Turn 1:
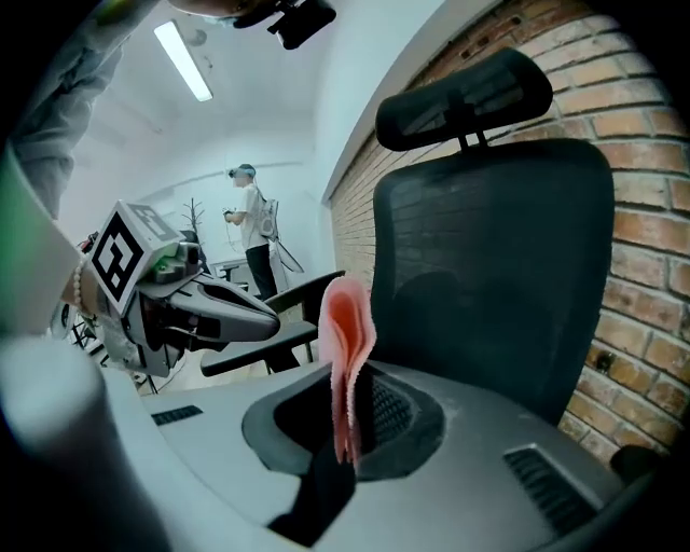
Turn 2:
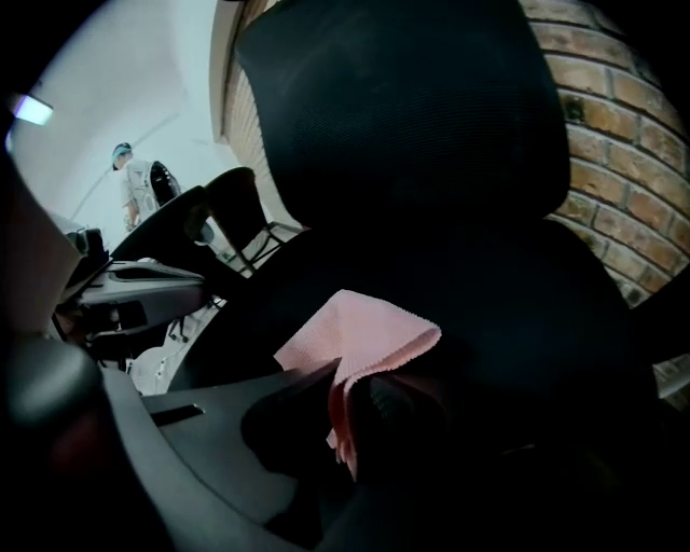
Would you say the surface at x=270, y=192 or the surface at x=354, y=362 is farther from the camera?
the surface at x=270, y=192
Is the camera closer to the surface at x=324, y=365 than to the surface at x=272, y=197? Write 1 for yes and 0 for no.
1
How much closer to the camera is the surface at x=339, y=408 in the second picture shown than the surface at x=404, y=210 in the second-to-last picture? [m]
0.29 m
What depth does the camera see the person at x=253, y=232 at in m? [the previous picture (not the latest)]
about 1.40 m
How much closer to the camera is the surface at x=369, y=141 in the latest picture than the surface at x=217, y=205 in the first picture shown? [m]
1.79 m
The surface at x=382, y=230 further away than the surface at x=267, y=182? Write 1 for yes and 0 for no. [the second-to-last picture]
0
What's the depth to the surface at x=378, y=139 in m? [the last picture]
about 0.18 m
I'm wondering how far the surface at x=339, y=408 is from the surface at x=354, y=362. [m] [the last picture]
about 0.04 m
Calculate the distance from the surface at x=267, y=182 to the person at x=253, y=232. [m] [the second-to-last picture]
about 1.35 m
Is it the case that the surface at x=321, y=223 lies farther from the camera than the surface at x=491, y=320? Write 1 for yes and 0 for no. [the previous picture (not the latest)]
1
